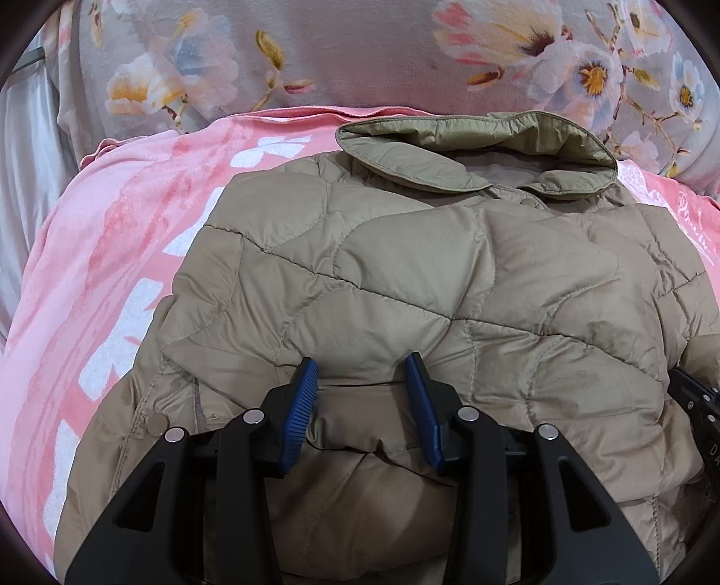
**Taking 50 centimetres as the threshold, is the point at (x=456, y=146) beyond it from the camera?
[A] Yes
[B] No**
B

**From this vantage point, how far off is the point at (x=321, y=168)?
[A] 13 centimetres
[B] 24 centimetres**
B

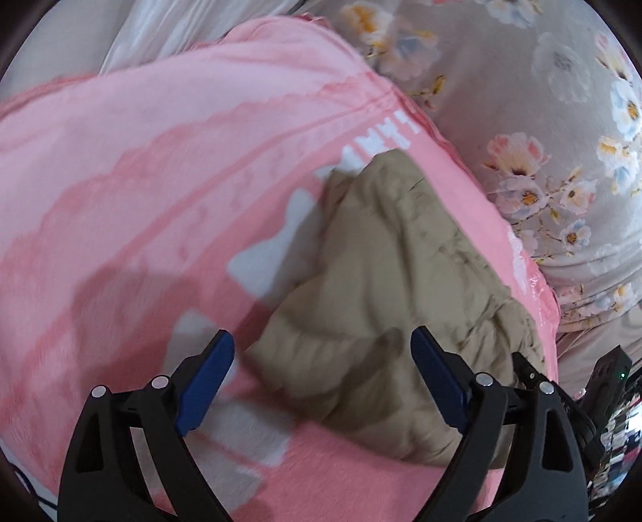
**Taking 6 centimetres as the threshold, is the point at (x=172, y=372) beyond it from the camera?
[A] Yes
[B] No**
A

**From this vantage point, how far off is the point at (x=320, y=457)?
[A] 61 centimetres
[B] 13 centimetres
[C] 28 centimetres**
B

